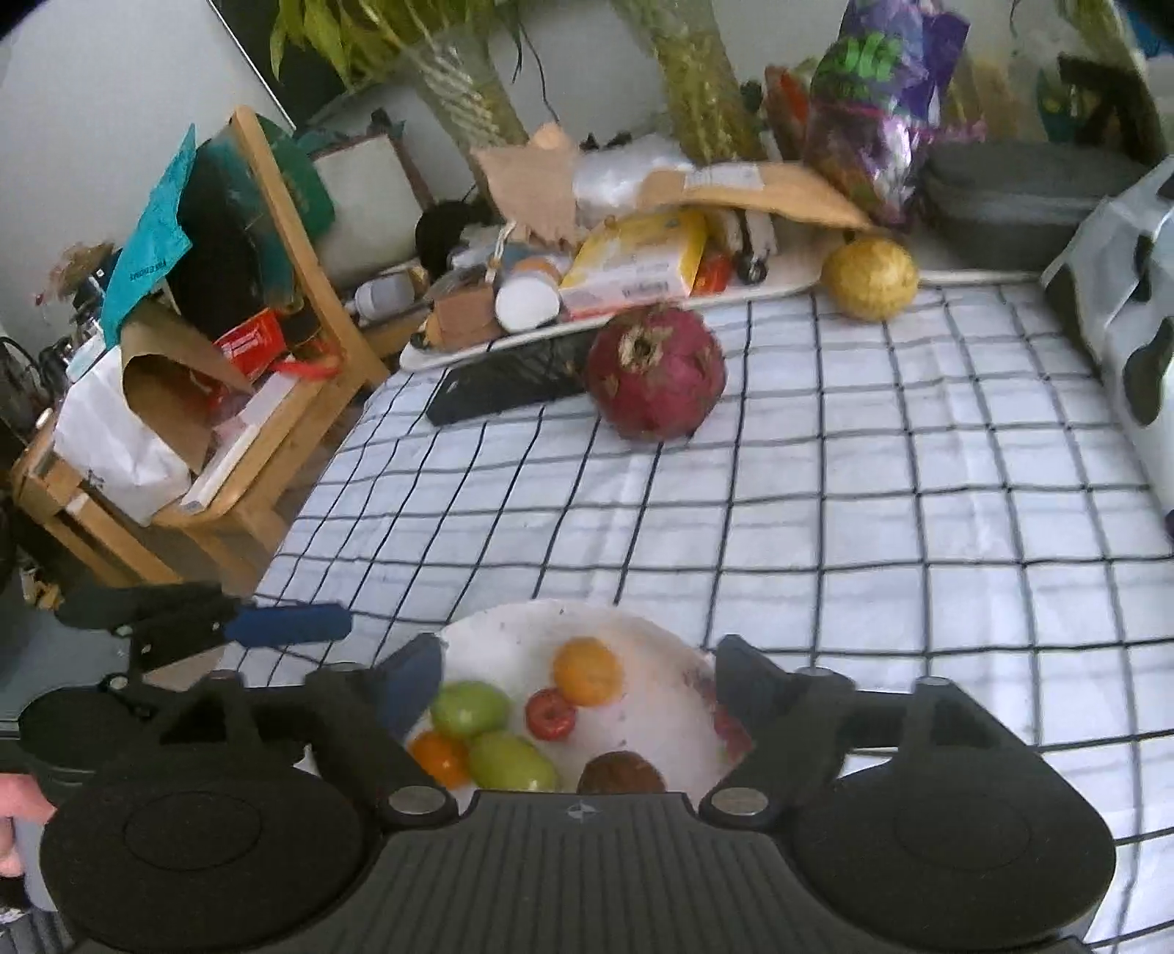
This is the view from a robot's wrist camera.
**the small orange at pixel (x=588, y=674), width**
~2.8 cm

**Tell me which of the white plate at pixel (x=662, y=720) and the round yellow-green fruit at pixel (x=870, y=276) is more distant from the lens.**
the round yellow-green fruit

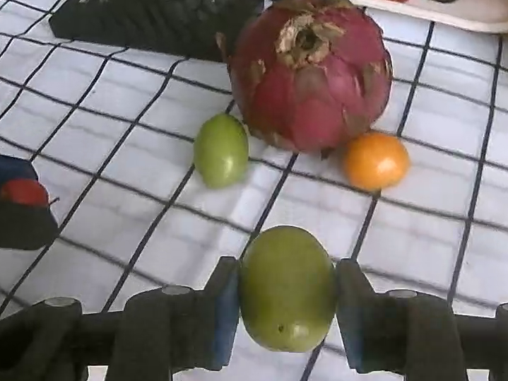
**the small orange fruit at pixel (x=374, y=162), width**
~3.1 cm

